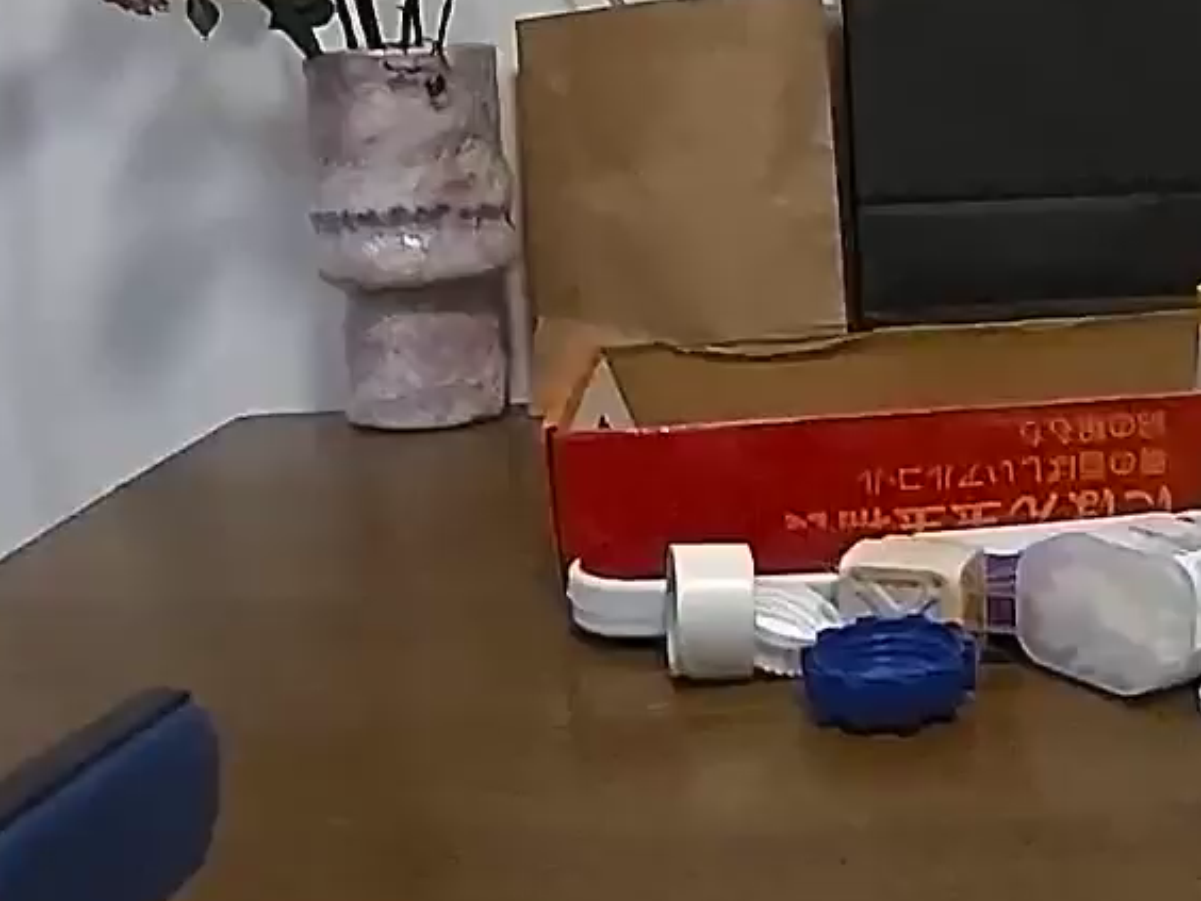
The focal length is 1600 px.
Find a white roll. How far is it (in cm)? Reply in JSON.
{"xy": [712, 605], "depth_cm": 51.1}
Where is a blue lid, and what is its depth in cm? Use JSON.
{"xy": [893, 669], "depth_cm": 47.5}
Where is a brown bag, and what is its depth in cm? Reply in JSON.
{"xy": [680, 148], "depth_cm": 101.3}
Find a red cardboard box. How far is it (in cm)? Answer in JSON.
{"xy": [952, 467], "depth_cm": 61.6}
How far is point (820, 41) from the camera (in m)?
1.001
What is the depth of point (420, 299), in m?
0.985
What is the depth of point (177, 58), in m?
1.089
